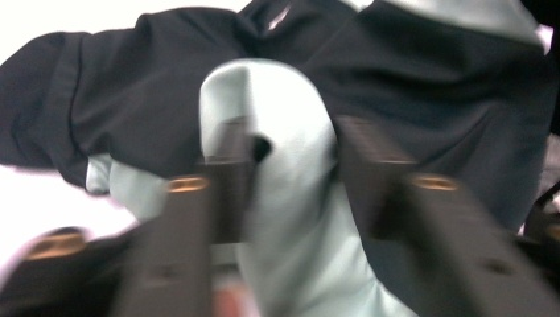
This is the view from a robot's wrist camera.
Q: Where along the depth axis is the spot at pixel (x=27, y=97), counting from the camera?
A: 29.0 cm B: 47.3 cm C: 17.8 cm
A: C: 17.8 cm
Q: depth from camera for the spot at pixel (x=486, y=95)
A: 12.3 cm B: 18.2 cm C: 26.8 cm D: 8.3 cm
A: B: 18.2 cm
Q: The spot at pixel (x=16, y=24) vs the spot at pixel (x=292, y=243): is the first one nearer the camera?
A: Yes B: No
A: B: No
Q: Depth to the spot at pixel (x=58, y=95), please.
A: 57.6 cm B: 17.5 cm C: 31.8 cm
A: B: 17.5 cm
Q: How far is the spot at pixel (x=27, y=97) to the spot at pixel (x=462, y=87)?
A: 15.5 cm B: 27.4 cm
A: B: 27.4 cm
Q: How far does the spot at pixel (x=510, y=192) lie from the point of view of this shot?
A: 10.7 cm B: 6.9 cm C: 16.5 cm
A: C: 16.5 cm
